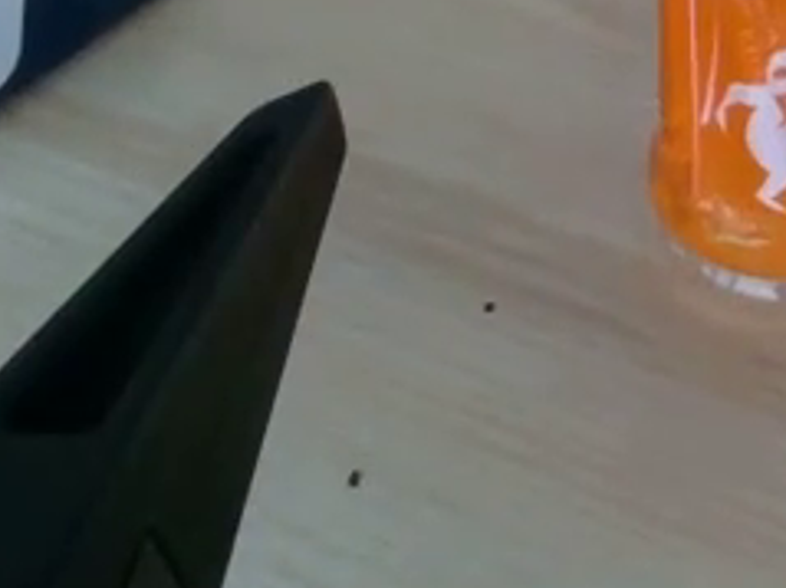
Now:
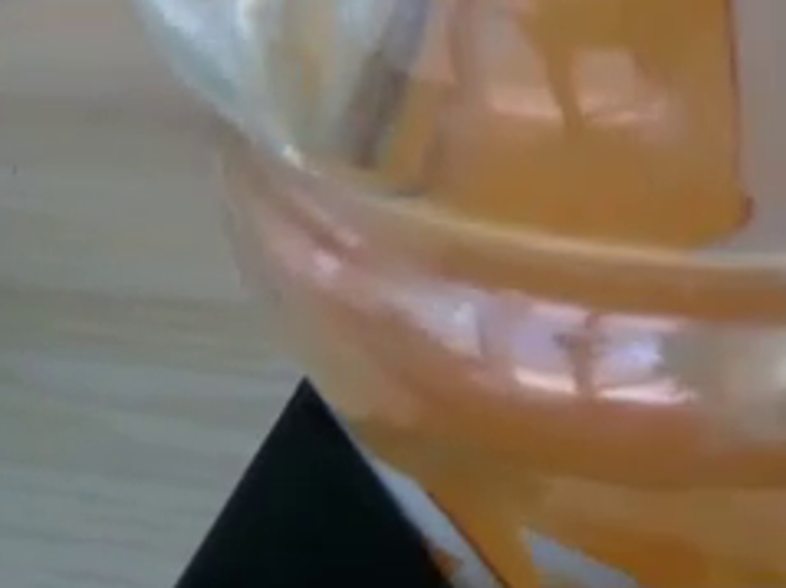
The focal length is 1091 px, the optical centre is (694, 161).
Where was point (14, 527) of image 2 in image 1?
[302, 2]
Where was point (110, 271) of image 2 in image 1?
out of view
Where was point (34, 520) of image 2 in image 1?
[314, 1]
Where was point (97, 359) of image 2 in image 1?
out of view
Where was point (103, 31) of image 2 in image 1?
out of view
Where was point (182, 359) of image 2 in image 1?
out of view
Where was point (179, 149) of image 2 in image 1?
out of view
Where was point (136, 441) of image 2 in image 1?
out of view
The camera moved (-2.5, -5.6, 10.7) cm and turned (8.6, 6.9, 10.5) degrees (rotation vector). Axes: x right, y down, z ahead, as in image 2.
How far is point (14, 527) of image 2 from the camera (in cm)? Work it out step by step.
In image 1: (302, 2)
Lens distortion: too large to triangulate
Estimated depth ~ 25.1 cm
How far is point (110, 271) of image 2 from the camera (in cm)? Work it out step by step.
In image 1: out of view, so can't triangulate
Estimated depth ~ 33.7 cm
